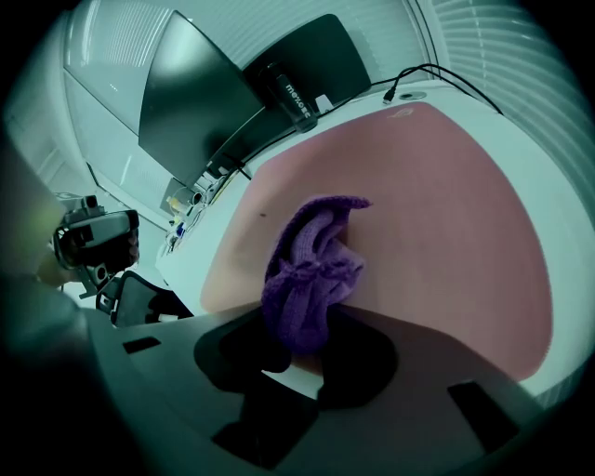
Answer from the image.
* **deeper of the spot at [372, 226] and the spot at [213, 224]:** spot at [213, 224]
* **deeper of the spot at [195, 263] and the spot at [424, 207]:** spot at [195, 263]
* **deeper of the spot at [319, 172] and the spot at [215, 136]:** spot at [215, 136]
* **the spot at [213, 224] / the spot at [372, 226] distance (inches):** 16.8
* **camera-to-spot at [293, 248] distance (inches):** 3.3
